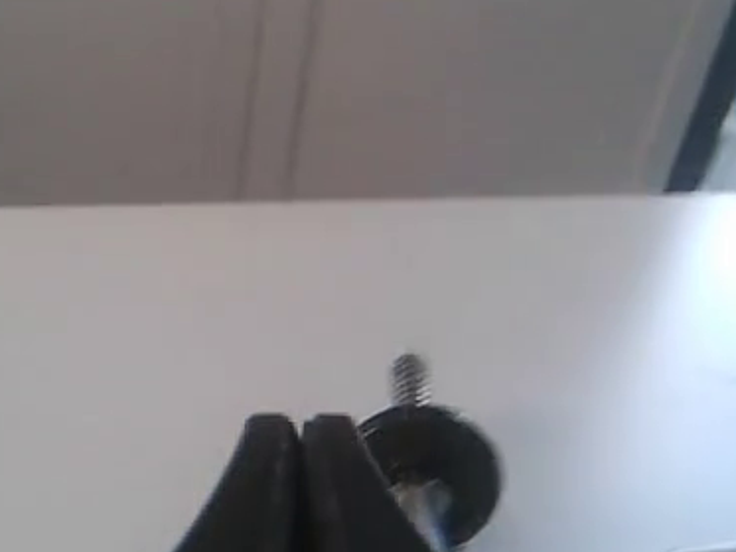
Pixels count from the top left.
Which is farther away in this picture, the spot at <444, 221> or the spot at <362, 79>?
A: the spot at <444, 221> B: the spot at <362, 79>
B: the spot at <362, 79>
Between the spot at <727, 243> and the spot at <581, 529>, which is further from where the shot was taken?
A: the spot at <581, 529> B: the spot at <727, 243>
B: the spot at <727, 243>
Say whether the spot at <545, 200> is located less than 50cm from the camera that shot this.
A: No B: Yes
A: No
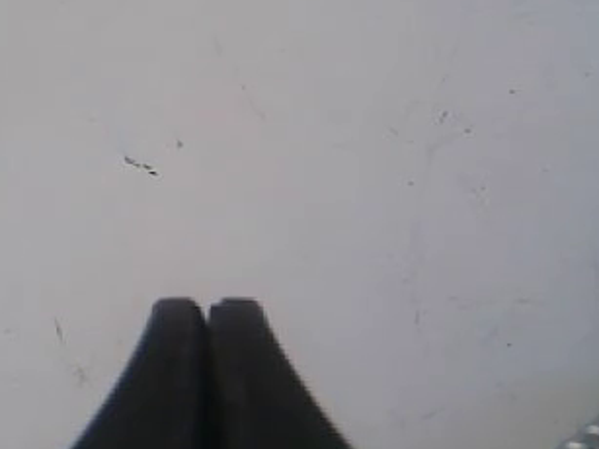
Which is farther away in this picture, the spot at <79, 416> or the spot at <525, 244>?
A: the spot at <525, 244> B: the spot at <79, 416>
A: the spot at <525, 244>
Between the spot at <319, 446> and the spot at <428, 98>, which is further from where the shot was taken?
A: the spot at <428, 98> B: the spot at <319, 446>
A: the spot at <428, 98>
Say whether the spot at <375, 43> is located less than 25cm from the camera that shot this.
A: Yes B: No
B: No
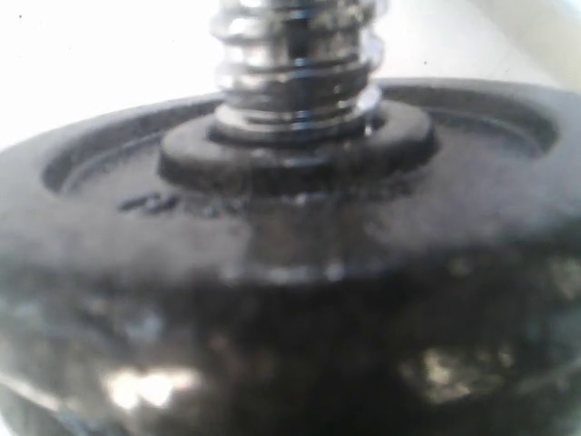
Say whether the spot at <503, 50> is located less than 32cm from the camera that shot this.
A: Yes B: No
A: Yes
